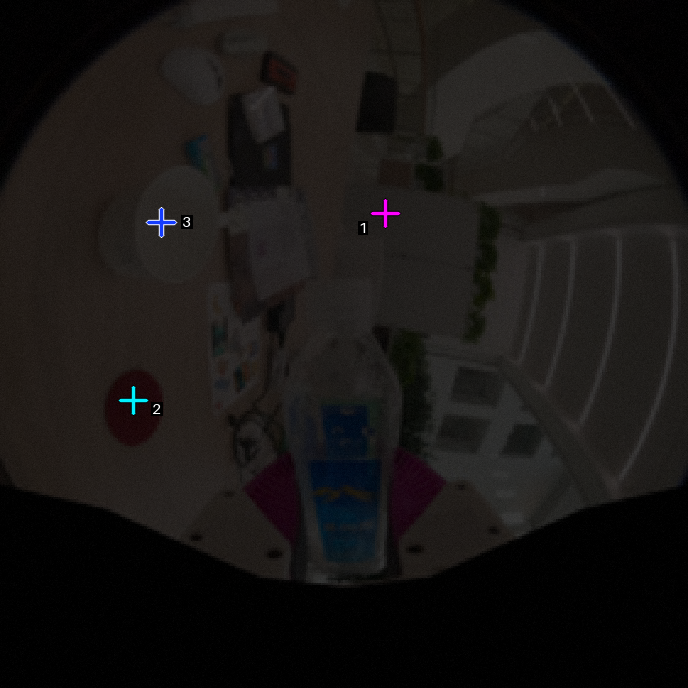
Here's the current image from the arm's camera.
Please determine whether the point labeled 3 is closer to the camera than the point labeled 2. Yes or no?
yes

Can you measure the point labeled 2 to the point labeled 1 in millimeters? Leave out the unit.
2902

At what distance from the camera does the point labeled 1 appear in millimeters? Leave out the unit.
2638

